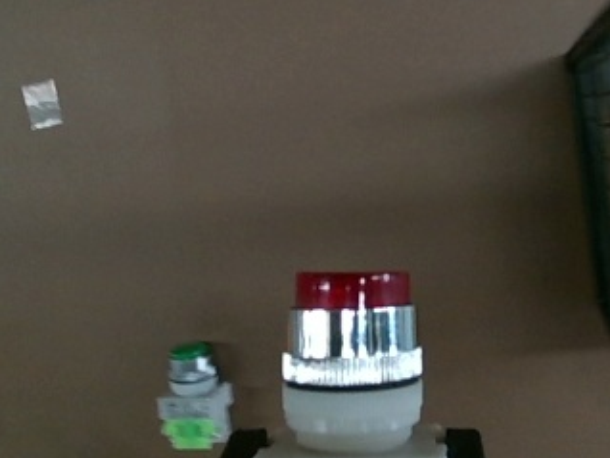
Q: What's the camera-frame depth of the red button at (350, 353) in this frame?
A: roughly 14.6cm
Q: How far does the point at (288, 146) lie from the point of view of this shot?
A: roughly 47.5cm
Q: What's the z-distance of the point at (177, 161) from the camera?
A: roughly 49.8cm
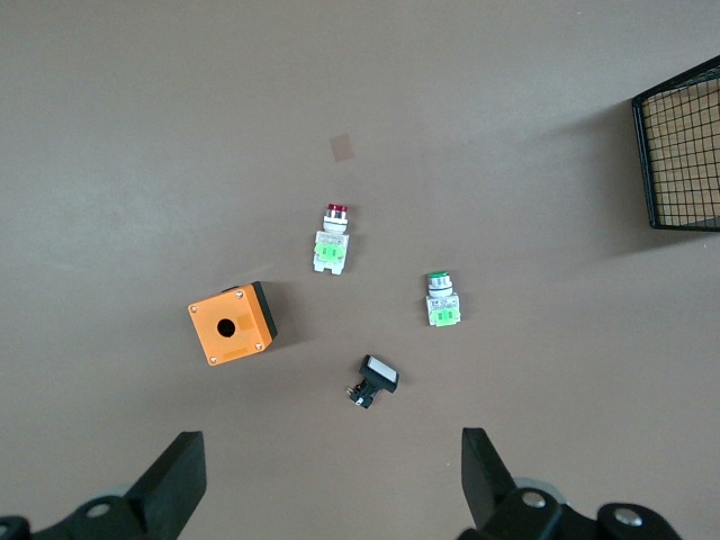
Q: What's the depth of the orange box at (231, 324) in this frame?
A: roughly 51.0cm
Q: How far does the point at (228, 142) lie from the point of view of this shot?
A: roughly 53.1cm
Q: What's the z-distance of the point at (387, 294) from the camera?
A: roughly 54.9cm
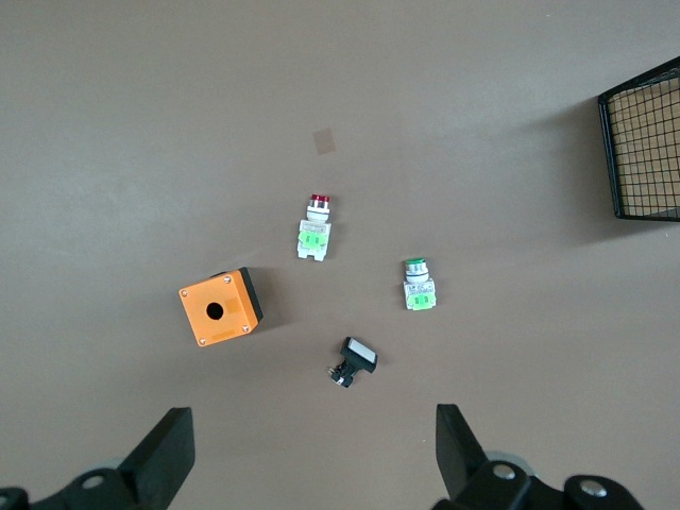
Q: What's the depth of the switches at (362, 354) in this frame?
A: roughly 53.6cm
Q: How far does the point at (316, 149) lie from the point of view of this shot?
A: roughly 52.9cm
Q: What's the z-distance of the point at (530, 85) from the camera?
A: roughly 50.5cm
